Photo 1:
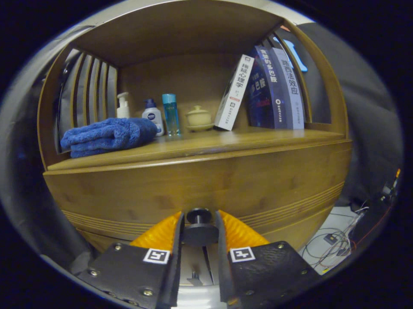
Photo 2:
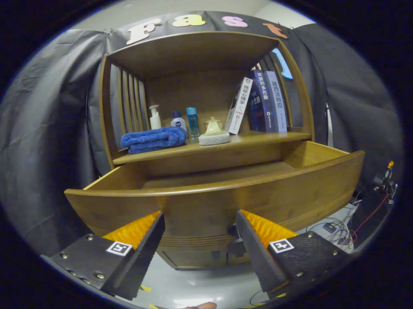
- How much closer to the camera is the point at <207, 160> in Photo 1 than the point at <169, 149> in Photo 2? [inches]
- 8.0in
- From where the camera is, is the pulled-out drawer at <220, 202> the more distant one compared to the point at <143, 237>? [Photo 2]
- yep
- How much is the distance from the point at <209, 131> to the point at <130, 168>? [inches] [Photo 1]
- ~10.8in
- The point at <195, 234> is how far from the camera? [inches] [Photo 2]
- ~5.8in
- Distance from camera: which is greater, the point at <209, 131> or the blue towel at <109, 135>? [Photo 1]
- the point at <209, 131>
